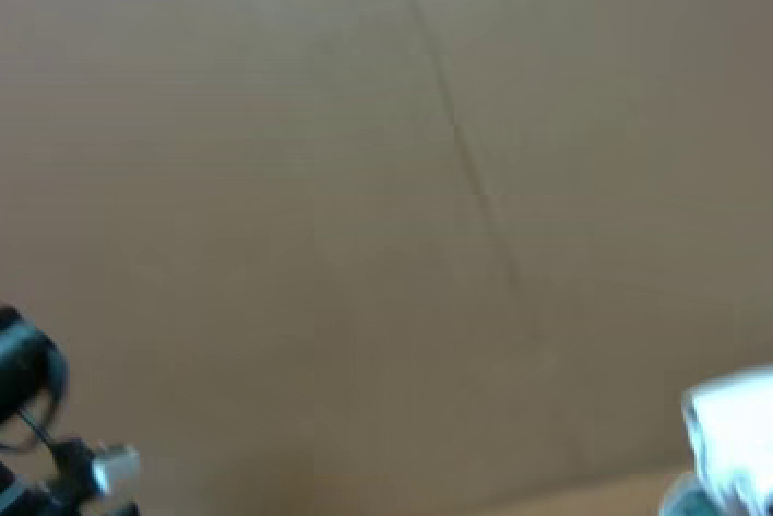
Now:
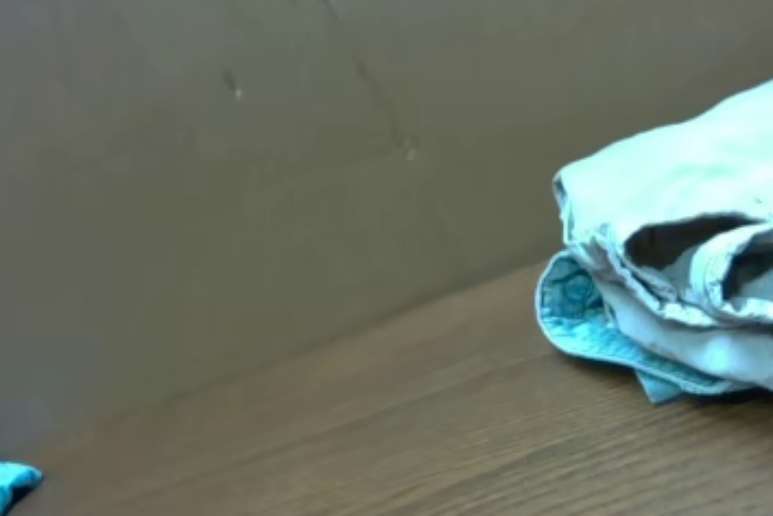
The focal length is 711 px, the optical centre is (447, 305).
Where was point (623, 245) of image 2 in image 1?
[764, 502]
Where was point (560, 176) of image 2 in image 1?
[692, 403]
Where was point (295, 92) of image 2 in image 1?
[451, 291]
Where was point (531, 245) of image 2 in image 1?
[651, 454]
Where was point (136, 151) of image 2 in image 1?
[302, 323]
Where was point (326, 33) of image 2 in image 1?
[487, 245]
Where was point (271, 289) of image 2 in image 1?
[398, 461]
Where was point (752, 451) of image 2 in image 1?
out of view
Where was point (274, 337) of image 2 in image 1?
[391, 506]
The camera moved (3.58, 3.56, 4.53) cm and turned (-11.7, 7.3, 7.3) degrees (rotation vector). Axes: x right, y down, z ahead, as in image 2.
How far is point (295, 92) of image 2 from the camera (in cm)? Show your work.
Match in image 1: (451, 291)
Lens distortion: small
Without the rotation = (451, 291) rotated by (11.7, -7.3, -7.3) degrees = (347, 148)
Parallax in y = 148 − 92 = 56 px
Pixels from centre = 148 − 305 = -157 px
Depth = (focal length × move down − pixels from centre × move ahead) / parallax = (711 × 3.56 − (-157) × 4.53) / 56 = (2531.16 − (-711.21)) / 56 = 3242.37 / 56 = 57.9 cm
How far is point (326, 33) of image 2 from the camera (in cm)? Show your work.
Match in image 1: (487, 245)
Lens distortion: small
Without the rotation = (487, 245) rotated by (11.7, -7.3, -7.3) degrees = (378, 95)
Parallax in y = 95 − 33 = 62 px
Pixels from centre = 95 − 305 = -210 px
Depth = (focal length × move down − pixels from centre × move ahead) / parallax = (711 × 3.56 − (-210) × 4.53) / 62 = (2531.16 − (-951.3)) / 62 = 3482.46 / 62 = 56.2 cm
